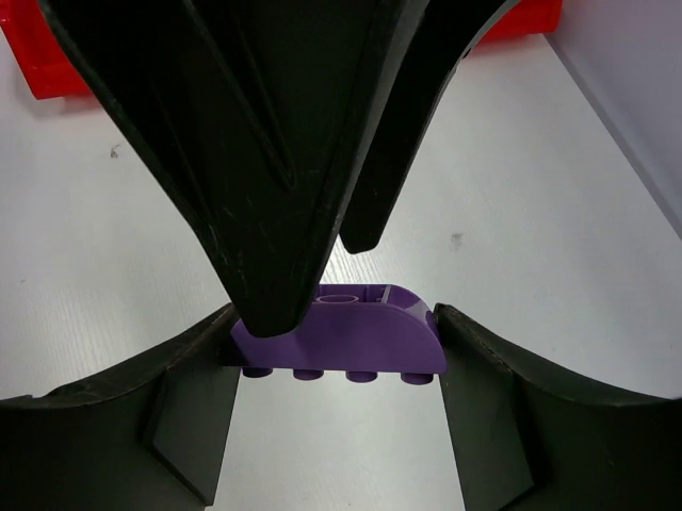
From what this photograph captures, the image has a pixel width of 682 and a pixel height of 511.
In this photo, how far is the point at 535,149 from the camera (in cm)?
48.9

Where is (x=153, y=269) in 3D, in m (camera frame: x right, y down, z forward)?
(-0.166, 0.015, 0.379)

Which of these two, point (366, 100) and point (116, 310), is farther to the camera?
point (116, 310)

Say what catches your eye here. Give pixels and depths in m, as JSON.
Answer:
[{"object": "purple lego", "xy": [352, 341], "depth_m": 0.114}]

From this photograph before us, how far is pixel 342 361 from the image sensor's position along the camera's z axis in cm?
11.5

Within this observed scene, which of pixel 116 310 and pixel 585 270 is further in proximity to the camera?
pixel 585 270

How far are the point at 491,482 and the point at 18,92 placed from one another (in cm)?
53.7

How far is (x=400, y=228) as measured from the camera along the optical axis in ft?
1.404

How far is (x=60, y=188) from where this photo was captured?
0.395 metres

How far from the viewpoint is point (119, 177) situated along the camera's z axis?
407 mm

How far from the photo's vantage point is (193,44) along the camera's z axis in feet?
0.237

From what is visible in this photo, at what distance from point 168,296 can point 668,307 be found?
503 mm

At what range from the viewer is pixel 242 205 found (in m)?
0.083

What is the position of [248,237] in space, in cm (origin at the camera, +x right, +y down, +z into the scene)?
(-1.8, -0.3, 8.5)

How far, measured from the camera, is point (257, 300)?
0.297 feet

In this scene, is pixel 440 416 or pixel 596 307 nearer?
pixel 440 416

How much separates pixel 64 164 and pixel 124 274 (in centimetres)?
13.2

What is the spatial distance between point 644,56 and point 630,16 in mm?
51
